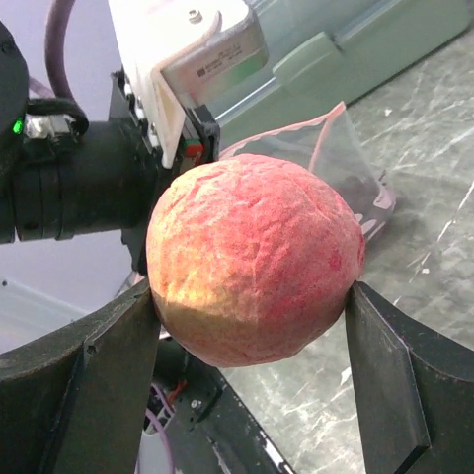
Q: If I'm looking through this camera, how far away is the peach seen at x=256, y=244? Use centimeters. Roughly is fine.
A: 12 centimeters or so.
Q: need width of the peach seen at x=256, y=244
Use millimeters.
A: The peach seen at x=256, y=244: about 69 millimeters.
